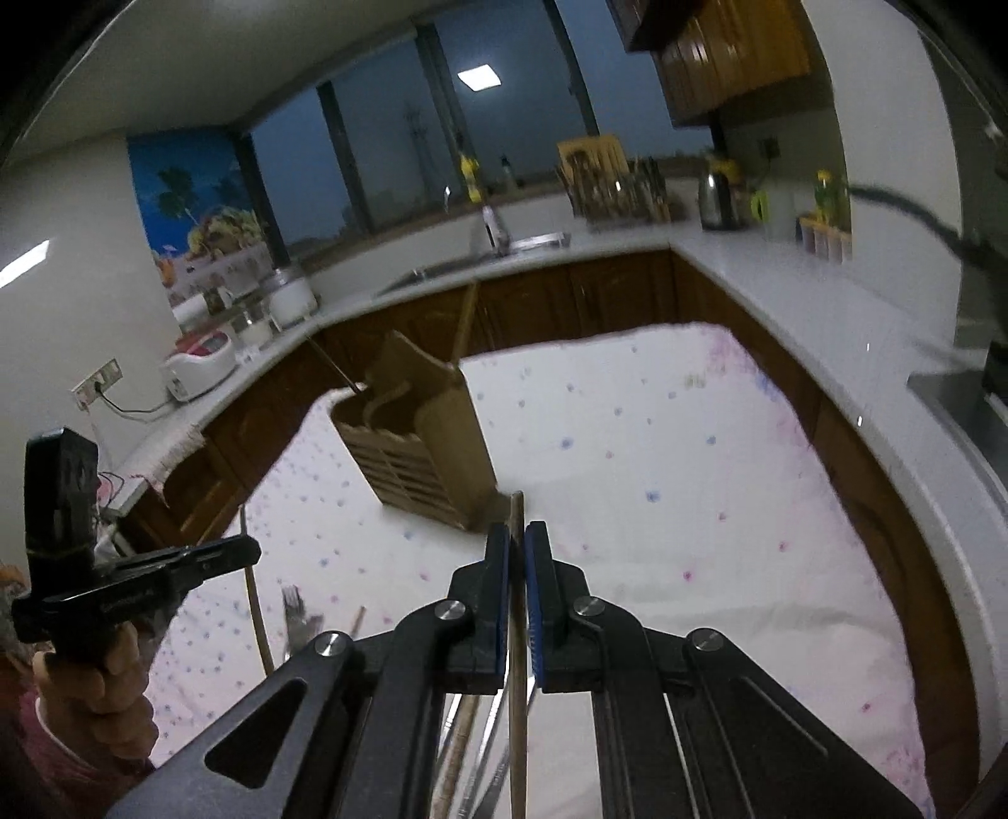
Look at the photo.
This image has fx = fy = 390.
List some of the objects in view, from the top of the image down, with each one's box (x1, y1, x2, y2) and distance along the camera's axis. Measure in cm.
1. wall socket: [759, 137, 781, 161]; 95.8 cm
2. electric kettle: [698, 163, 742, 231]; 101.9 cm
3. silver faucet: [482, 204, 511, 256]; 158.7 cm
4. metal sink: [377, 232, 571, 296]; 144.8 cm
5. wooden cabinet: [570, 253, 678, 336]; 126.4 cm
6. wooden cabinet: [673, 258, 822, 439]; 94.7 cm
7. wooden cabinet: [478, 267, 582, 350]; 134.5 cm
8. brown utensil holder basket: [331, 286, 496, 529]; 39.0 cm
9. wooden cabinet: [392, 288, 490, 361]; 142.7 cm
10. white rice cooker: [160, 330, 237, 403]; 108.1 cm
11. wooden cabinet: [205, 371, 297, 493]; 113.5 cm
12. silver fork: [282, 585, 323, 662]; 31.3 cm

